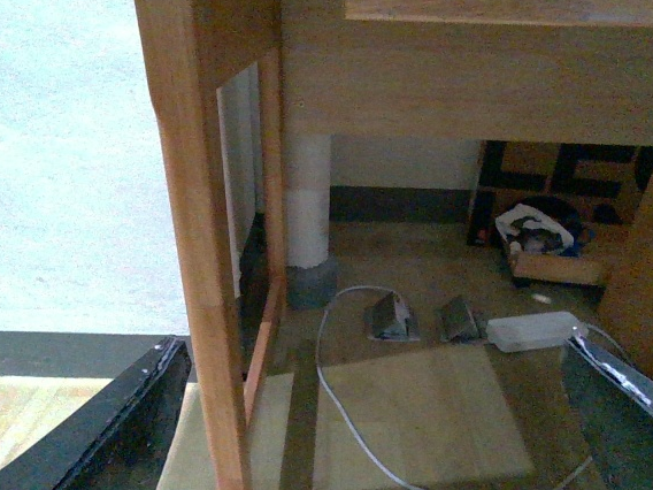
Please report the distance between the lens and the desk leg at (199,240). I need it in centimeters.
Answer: Somewhere near 35.2 cm.
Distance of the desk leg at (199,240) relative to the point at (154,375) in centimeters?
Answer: Looks like 27.6 cm.
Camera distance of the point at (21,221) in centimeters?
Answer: The camera is 70.8 cm from the point at (21,221).
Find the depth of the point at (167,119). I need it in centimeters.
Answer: I'd say 30.5 cm.
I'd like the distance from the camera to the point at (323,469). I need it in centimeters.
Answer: Approximately 67.7 cm.
